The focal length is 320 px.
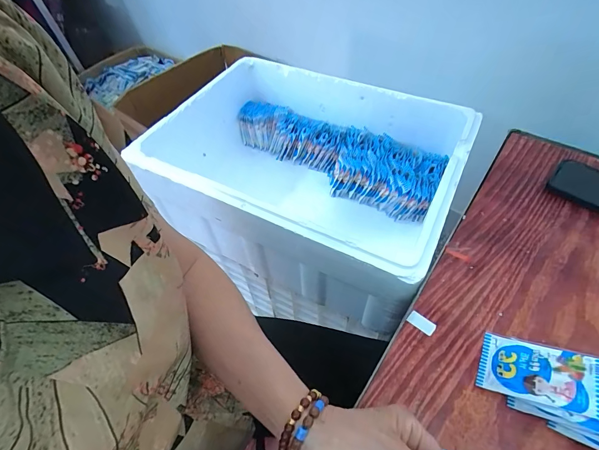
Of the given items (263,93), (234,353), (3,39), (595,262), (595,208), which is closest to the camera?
(3,39)

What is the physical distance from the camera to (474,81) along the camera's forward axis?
66.7cm

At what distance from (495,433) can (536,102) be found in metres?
0.681

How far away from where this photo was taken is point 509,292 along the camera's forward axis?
0.422 meters

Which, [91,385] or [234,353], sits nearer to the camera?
[91,385]

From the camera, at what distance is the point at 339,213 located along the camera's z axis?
780 mm

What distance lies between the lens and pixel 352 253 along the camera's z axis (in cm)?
45.2

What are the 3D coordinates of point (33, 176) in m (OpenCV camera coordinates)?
(-0.149, -0.027, 0.183)

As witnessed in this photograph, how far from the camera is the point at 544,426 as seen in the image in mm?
331

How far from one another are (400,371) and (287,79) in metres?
0.672

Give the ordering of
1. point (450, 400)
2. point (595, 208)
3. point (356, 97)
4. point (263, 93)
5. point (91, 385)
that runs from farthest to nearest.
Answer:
point (263, 93) → point (356, 97) → point (595, 208) → point (450, 400) → point (91, 385)

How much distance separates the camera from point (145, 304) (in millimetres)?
236

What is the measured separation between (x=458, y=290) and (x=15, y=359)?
44.1 cm

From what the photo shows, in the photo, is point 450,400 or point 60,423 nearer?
point 60,423

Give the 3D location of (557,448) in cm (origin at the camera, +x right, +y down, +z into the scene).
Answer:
(25.4, 22.0, 31.9)

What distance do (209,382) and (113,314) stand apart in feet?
0.730

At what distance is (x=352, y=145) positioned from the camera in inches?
30.13

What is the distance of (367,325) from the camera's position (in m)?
0.594

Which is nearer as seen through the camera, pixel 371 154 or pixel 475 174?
pixel 475 174

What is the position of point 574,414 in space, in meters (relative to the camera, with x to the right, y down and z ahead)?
(0.260, 0.178, 0.307)

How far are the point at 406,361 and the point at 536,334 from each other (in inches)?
6.24

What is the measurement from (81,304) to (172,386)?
0.142 meters

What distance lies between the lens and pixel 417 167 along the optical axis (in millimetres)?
708
